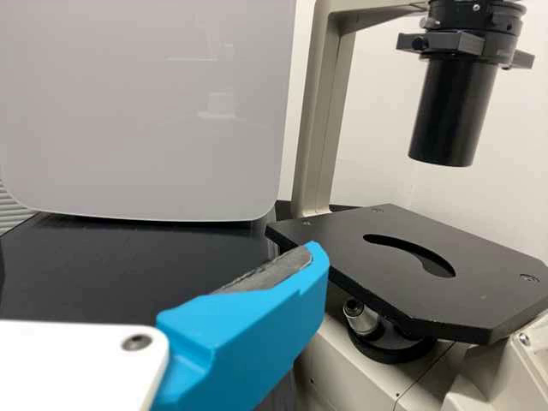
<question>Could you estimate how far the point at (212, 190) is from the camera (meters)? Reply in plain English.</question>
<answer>The camera is separated from the point at (212, 190) by 0.482 m.</answer>
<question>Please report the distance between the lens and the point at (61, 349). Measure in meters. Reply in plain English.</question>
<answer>Looking through the camera, the point at (61, 349) is about 0.061 m away.</answer>
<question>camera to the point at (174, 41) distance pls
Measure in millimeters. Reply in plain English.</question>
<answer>Measured from the camera, the point at (174, 41) is 415 mm away.</answer>
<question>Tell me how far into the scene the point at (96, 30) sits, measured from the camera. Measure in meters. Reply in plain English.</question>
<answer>The camera sees the point at (96, 30) at a depth of 0.409 m.</answer>
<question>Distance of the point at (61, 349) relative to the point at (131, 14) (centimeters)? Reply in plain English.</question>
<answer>The actual distance between the point at (131, 14) and the point at (61, 349) is close to 42.4 cm.</answer>
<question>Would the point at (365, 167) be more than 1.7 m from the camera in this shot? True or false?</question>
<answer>False.</answer>
